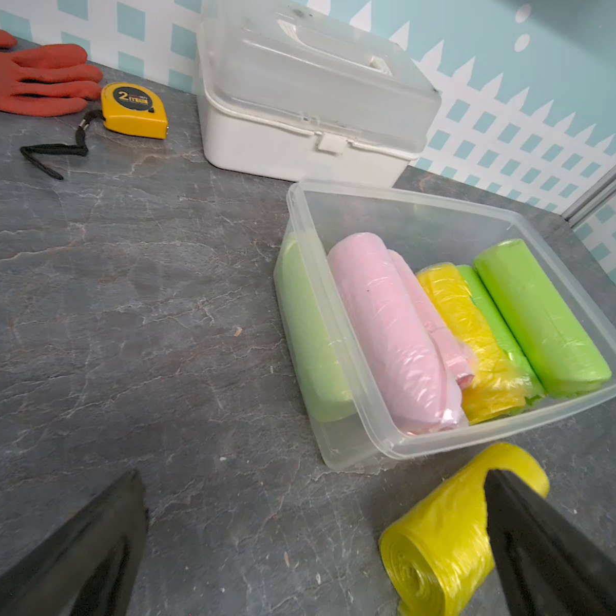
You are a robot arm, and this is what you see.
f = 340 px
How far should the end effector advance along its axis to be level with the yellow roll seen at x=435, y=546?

In the gripper's forward direction, the gap from the tips to the yellow roll seen at x=435, y=546 measures 51 millimeters.

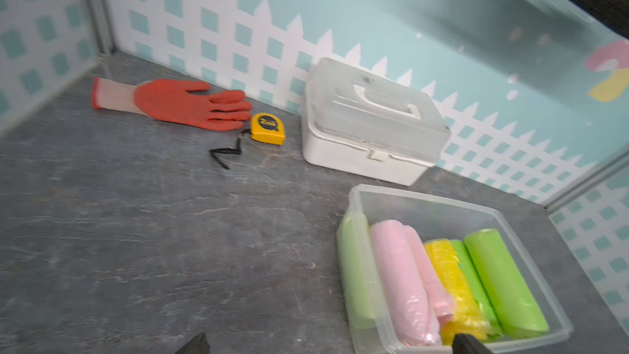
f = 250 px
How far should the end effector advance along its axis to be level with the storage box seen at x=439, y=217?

In the gripper's forward direction, the gap from the tips to the storage box seen at x=439, y=217 measures 304 millimeters.

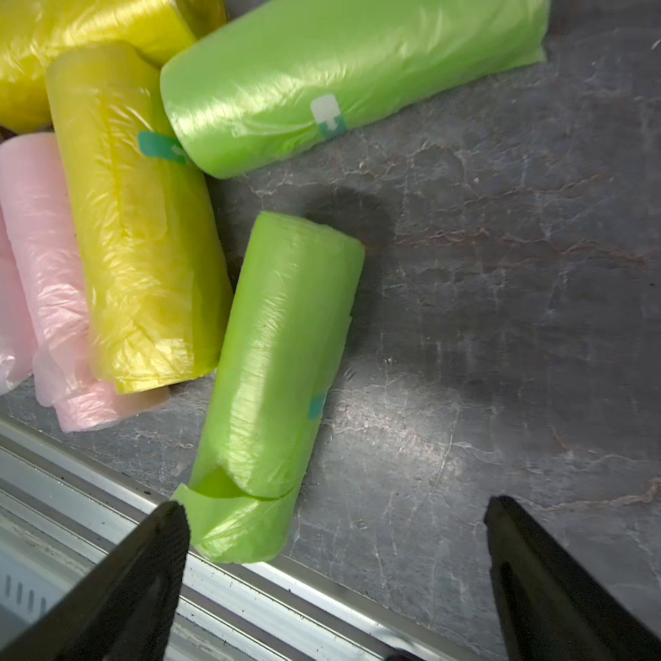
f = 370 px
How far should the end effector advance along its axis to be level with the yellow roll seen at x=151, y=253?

In the gripper's forward direction, the gap from the tips to the yellow roll seen at x=151, y=253 measures 86 millimeters.

